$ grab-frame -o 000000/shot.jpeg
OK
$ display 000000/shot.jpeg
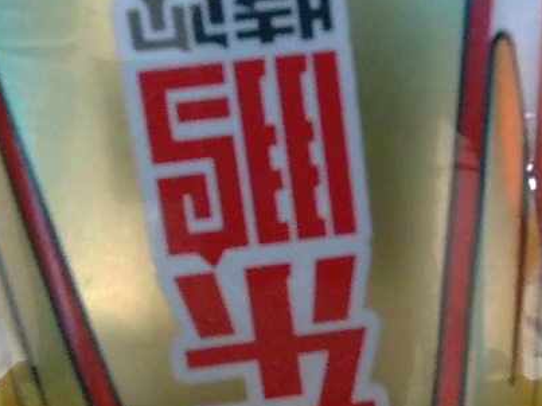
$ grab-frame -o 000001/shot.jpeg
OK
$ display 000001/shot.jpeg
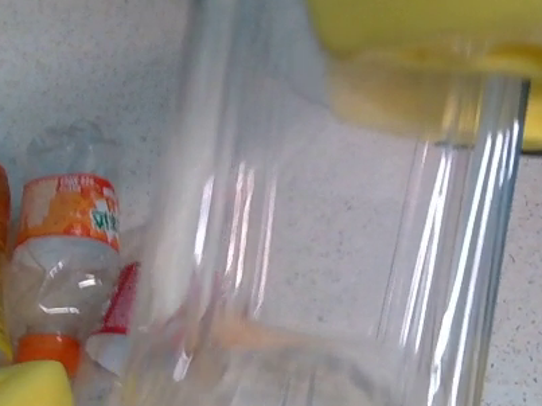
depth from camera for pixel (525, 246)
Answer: 17.6 inches
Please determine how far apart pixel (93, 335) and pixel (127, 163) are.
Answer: 6.6 inches
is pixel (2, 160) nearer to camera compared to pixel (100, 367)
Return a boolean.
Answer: false
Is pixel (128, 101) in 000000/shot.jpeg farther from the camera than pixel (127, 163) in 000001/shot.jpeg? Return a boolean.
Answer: false
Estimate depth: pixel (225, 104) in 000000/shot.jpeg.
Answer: 2.1 inches
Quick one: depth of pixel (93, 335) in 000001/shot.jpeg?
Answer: 10.7 inches
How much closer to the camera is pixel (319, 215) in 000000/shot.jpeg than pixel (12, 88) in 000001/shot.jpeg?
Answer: 14.6 inches
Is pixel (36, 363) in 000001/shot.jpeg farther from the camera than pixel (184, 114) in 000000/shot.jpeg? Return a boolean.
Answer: true
